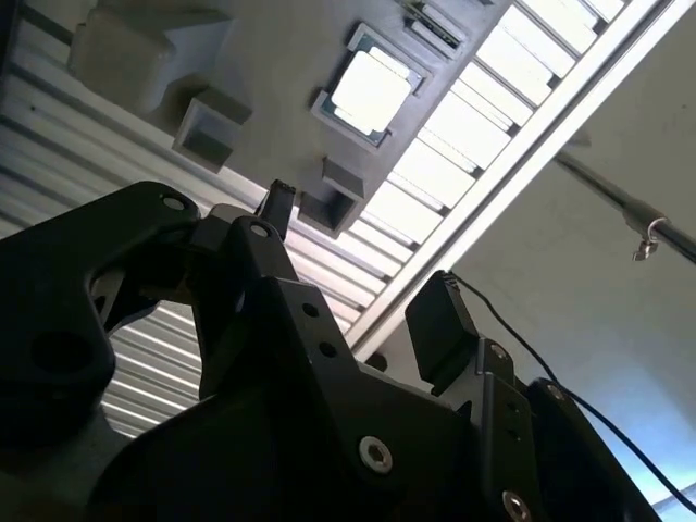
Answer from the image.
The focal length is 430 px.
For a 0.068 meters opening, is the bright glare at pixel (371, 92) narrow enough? yes
